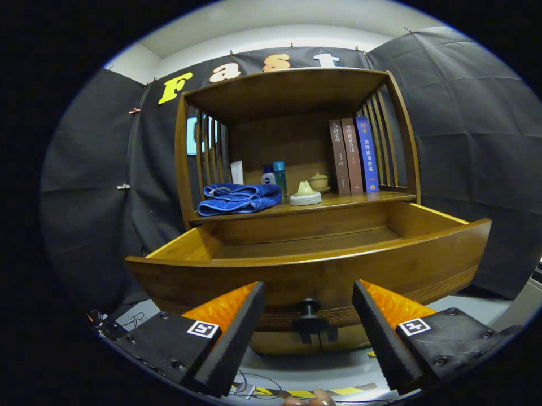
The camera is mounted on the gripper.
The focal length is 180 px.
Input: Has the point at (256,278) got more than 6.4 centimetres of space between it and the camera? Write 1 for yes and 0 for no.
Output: 1
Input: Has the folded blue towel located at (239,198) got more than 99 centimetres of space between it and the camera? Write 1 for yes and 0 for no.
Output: 0
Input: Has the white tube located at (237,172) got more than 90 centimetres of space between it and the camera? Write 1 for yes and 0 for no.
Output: 0
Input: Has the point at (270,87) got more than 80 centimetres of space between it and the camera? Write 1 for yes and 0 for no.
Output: 0
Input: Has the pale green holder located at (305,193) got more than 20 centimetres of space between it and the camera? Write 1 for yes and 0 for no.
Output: 1
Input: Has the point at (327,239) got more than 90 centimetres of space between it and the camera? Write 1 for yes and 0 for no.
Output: 0
